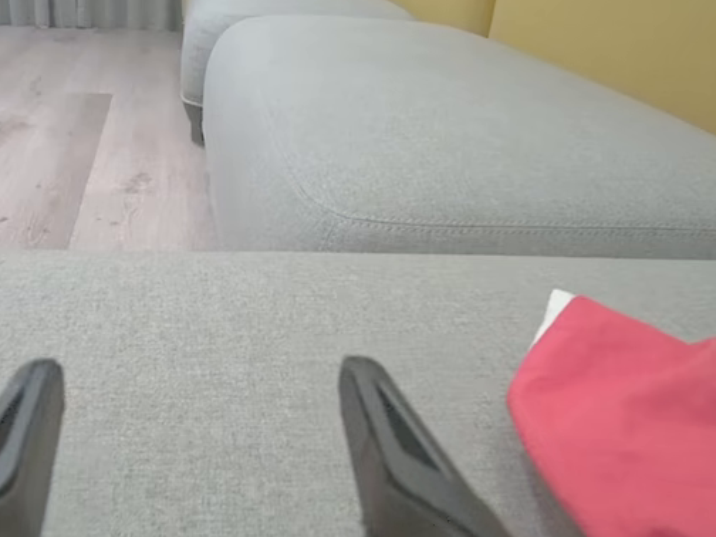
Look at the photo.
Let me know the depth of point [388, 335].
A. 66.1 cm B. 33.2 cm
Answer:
B
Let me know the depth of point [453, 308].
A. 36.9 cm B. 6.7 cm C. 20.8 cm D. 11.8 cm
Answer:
A
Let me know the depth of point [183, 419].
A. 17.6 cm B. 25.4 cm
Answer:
B
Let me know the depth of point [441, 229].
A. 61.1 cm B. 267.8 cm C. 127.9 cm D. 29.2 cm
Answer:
A
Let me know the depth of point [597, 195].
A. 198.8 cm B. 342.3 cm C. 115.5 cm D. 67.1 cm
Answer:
D
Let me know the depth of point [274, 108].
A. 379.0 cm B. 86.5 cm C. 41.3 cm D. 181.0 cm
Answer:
B
